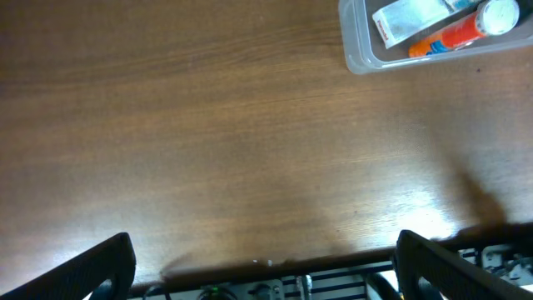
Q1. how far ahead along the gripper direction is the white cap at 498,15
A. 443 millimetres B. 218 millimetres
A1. B. 218 millimetres

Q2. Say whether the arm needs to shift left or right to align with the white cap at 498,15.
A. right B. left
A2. A. right

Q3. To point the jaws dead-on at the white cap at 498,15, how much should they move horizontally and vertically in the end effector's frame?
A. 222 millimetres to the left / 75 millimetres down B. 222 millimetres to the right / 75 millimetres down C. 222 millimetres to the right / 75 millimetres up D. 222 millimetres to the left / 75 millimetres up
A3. C. 222 millimetres to the right / 75 millimetres up

